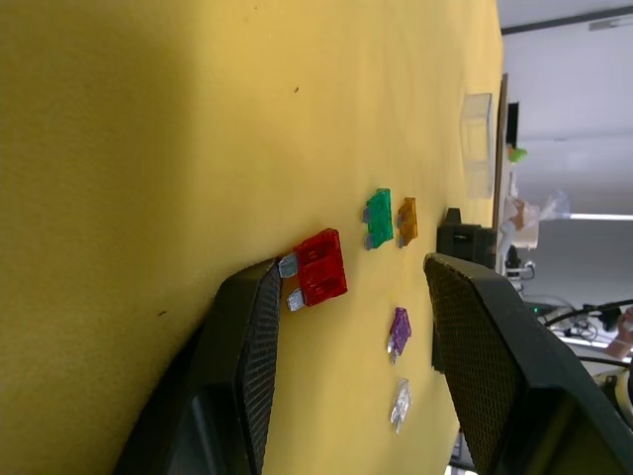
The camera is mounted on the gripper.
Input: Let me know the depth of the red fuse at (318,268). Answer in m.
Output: 0.100 m
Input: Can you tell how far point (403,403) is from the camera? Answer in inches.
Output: 7.3 in
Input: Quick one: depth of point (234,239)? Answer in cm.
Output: 7.9 cm
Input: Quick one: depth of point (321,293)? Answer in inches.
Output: 4.0 in
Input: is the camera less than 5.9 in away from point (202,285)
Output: yes
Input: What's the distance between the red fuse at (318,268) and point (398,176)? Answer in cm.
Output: 8.6 cm
